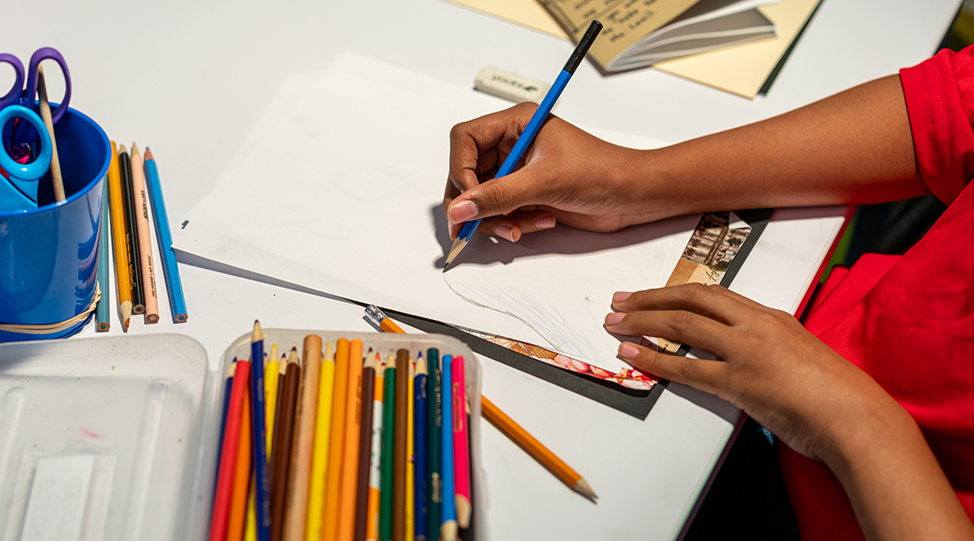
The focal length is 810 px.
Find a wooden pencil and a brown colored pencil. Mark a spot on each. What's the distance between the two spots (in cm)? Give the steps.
Wooden pencil: pixel (120, 236), depth ≈ 54.2 cm
Brown colored pencil: pixel (143, 236), depth ≈ 54.2 cm
Gap in the image plane ≈ 1.6 cm
Depth gap = 54.2 - 54.2 = 0.0 cm
Straight-line distance = √(gap in the image plane² + depth gap²) = √(1.6² + 0.0²) = 1.6 cm
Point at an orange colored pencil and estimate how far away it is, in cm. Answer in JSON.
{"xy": [536, 449], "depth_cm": 47.3}
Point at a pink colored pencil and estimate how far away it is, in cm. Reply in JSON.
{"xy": [462, 446], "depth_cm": 43.4}
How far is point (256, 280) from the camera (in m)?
0.553
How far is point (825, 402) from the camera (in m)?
0.485
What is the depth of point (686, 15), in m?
0.755
